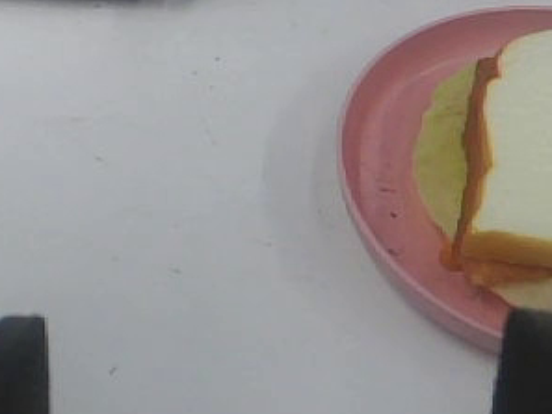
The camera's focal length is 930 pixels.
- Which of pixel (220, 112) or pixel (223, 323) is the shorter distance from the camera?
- pixel (223, 323)
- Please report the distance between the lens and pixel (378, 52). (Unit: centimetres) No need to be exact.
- approximately 52 centimetres
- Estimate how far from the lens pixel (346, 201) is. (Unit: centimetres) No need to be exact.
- approximately 42 centimetres
